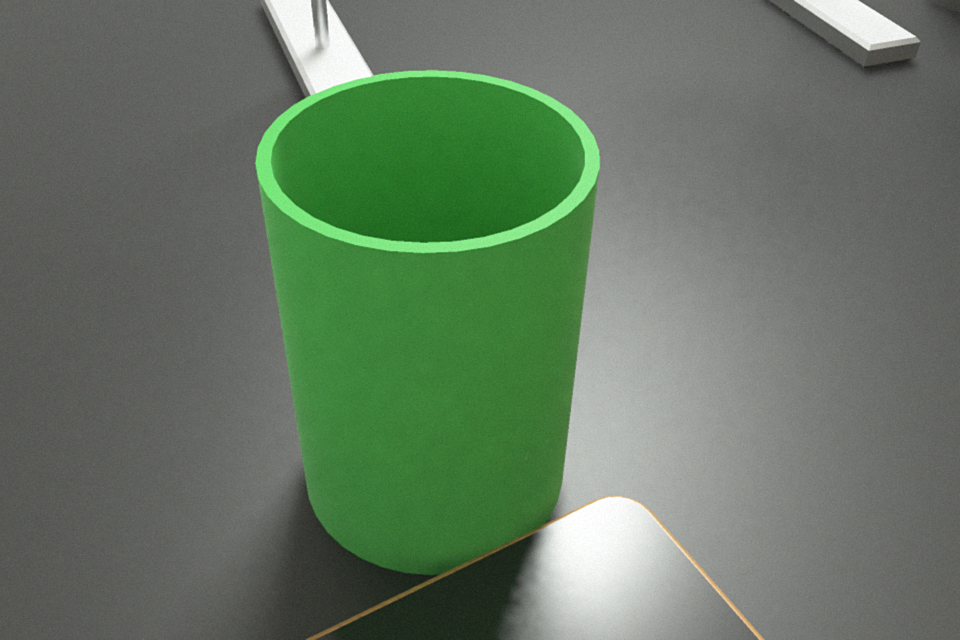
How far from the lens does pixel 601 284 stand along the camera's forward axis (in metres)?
0.330

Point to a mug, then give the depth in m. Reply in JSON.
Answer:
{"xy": [436, 327], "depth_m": 0.186}

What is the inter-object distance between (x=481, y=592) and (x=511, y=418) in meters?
0.047

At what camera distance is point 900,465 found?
10.66 inches

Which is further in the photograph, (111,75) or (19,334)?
(111,75)

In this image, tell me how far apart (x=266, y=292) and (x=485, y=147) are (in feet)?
0.392

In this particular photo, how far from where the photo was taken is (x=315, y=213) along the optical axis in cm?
23.1

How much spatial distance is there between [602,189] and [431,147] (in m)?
0.149

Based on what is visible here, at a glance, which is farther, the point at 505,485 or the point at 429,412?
the point at 505,485

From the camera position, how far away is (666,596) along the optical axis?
0.748 ft

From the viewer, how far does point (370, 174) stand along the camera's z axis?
0.238 meters

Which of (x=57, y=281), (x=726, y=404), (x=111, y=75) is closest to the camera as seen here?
(x=726, y=404)

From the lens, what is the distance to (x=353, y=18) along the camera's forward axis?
0.488 metres

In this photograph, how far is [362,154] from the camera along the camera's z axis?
233mm

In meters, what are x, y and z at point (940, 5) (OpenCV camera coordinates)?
(0.247, -0.169, 0.513)

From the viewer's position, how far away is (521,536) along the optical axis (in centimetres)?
24.1

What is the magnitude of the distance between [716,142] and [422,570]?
0.242 meters

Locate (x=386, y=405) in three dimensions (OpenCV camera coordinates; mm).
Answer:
(-20, 18, 202)
